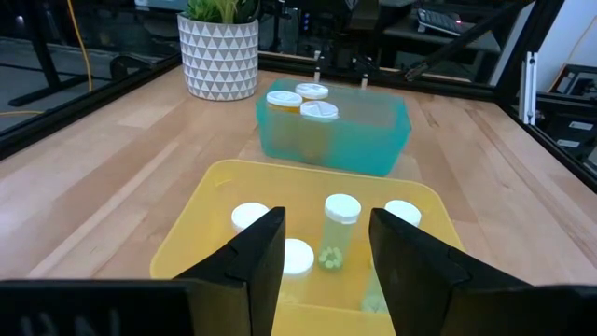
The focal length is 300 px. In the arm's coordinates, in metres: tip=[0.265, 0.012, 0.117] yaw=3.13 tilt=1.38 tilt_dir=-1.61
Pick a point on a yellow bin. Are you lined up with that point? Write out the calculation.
Yellow bin: pixel (187, 243)
Going straight down, the gripper lands: below the picture
Error right in the picture ≈ -0.079 m
Error up in the picture ≈ 0.067 m
Picture right, in the arm's axes = (cos(yaw), sin(yaw)) = (cos(3.13), sin(3.13)) = (-1.000, 0.012)
Picture up, in the arm's axes = (-sin(yaw), cos(yaw)) = (-0.012, -1.000)
Move = error right · picture right + error up · picture up = -0.079 · (-1.000, 0.012) + 0.067 · (-0.012, -1.000) = (0.078, -0.068) m
Goal = tip + move = (0.265, 0.012) + (0.078, -0.068) = (0.343, -0.056) m
Distance to move = √(0.078² + (-0.068)²) = 0.103 m
Lined up (within 0.02 m)? 0.103 ≥ 0.02, so no
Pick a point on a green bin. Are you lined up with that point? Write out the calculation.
Green bin: pixel (382, 140)
Going straight down, the gripper lands: below the picture
Error right in the picture ≈ 0.094 m
Error up in the picture ≈ 0.237 m
Picture right, in the arm's axes = (cos(yaw), sin(yaw)) = (cos(3.13), sin(3.13)) = (-1.000, 0.012)
Picture up, in the arm's axes = (-sin(yaw), cos(yaw)) = (-0.012, -1.000)
Move = error right · picture right + error up · picture up = 0.094 · (-1.000, 0.012) + 0.237 · (-0.012, -1.000) = (-0.097, -0.236) m
Goal = tip + move = (0.265, 0.012) + (-0.097, -0.236) = (0.168, -0.224) m
Distance to move = √((-0.097)² + (-0.236)²) = 0.255 m
Lined up (within 0.02 m)? 0.255 ≥ 0.02, so no
